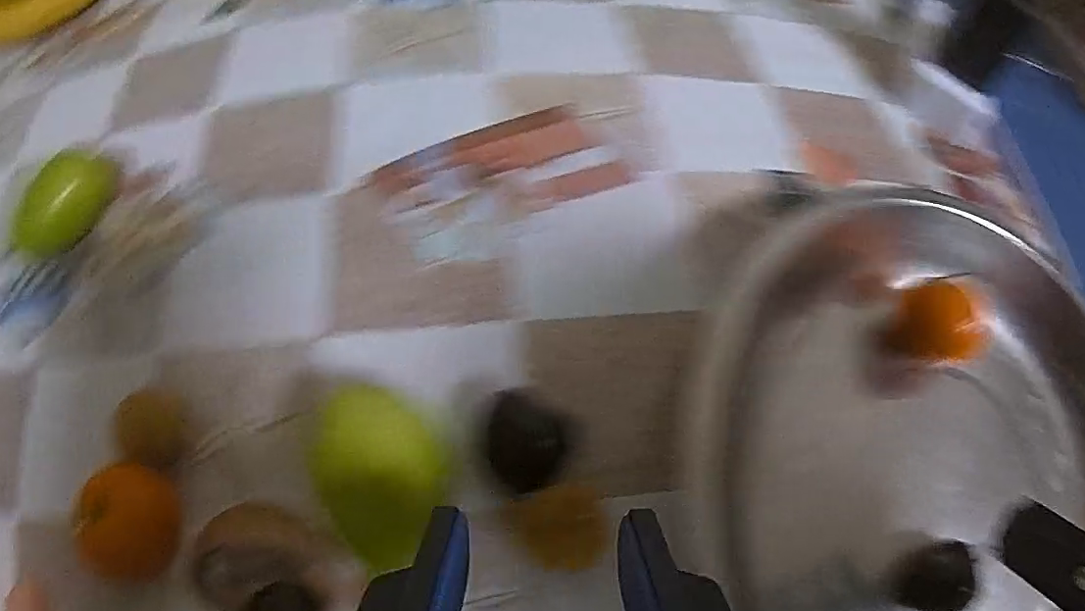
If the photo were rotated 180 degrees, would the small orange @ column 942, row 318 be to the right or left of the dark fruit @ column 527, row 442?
Left.
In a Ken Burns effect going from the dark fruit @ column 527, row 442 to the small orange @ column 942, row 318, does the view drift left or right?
Right.
